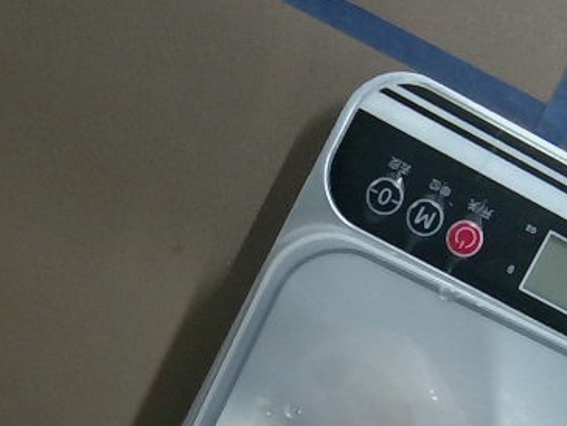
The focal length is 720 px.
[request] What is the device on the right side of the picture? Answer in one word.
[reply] Scale
[request] Range to the scale located at x=308, y=422 (cm)? Round it.
[reply] 22 cm
[request] Estimate how far point x=33, y=305 lies from point x=240, y=403 in the physical scene. In cm, please. Round it.
[reply] 8 cm
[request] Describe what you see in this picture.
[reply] A light grey digital scale with a black control panel sits on a brown surface, with blue strips running across the top right.
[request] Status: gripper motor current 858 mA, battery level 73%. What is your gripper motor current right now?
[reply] My gripper motor current is 858 mA.
[request] Kindly provide the distance between point x=236, y=244 and the scale located at x=308, y=422. In cm, please. Round it.
[reply] 6 cm
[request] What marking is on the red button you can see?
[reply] The red button has a white power symbol on it.
